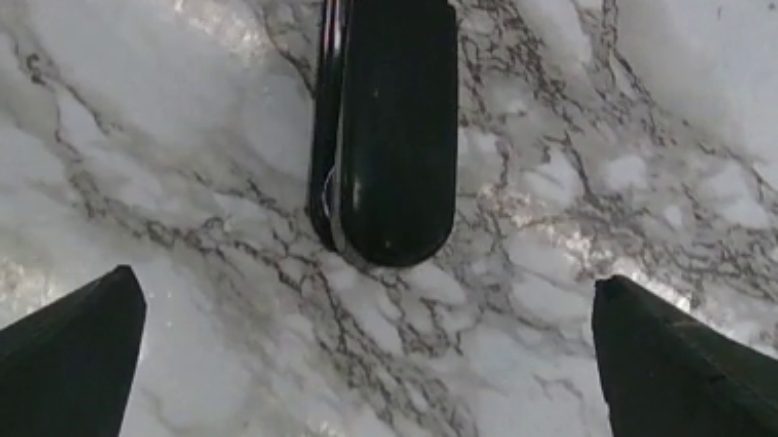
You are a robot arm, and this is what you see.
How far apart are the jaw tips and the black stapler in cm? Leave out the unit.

4.3

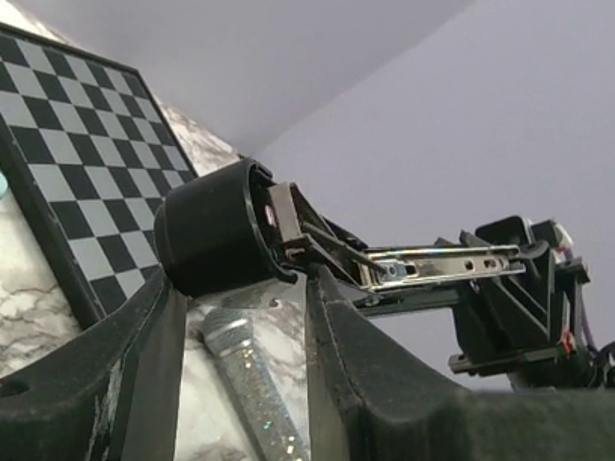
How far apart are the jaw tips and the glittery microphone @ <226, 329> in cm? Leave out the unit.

42.6

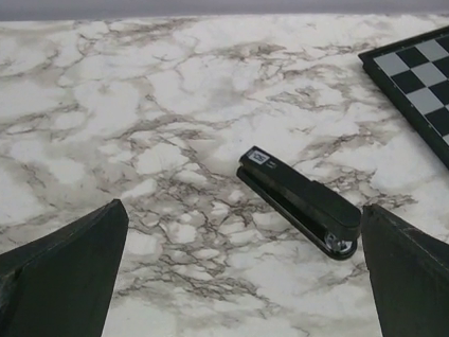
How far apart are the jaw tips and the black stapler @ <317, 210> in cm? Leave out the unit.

25.1

